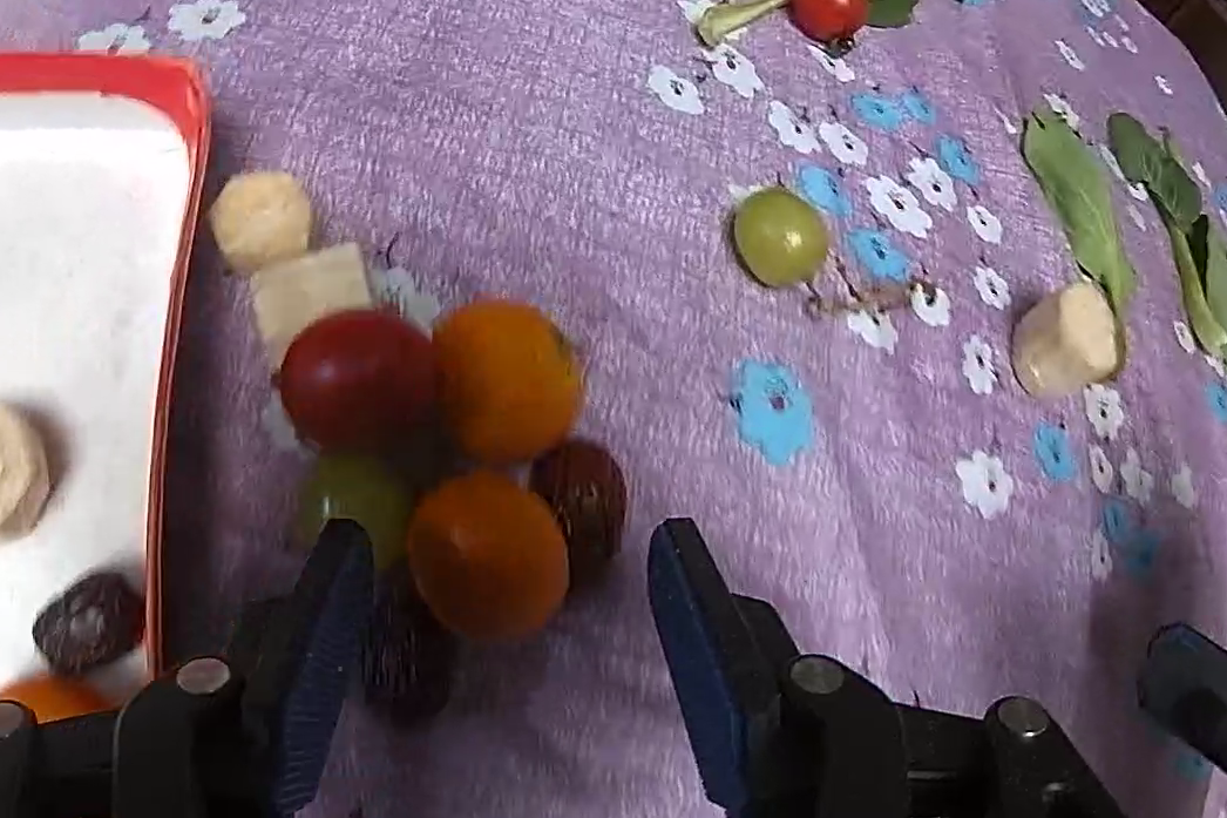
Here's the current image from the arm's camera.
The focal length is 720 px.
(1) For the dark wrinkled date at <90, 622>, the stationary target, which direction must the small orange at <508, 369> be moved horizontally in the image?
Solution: left
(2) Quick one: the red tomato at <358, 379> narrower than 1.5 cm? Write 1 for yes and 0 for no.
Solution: 0
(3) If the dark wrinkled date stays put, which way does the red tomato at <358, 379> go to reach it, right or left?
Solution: left
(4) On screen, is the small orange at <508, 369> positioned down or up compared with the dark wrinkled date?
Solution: up
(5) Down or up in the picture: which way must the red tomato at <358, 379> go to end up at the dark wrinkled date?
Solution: down
